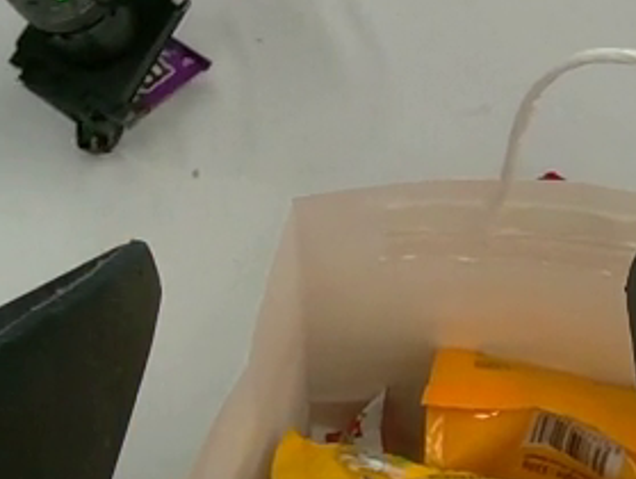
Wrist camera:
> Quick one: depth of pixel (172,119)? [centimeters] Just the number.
64.7
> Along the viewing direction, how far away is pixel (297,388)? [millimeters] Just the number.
410
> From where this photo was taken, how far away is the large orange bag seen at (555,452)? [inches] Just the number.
14.9
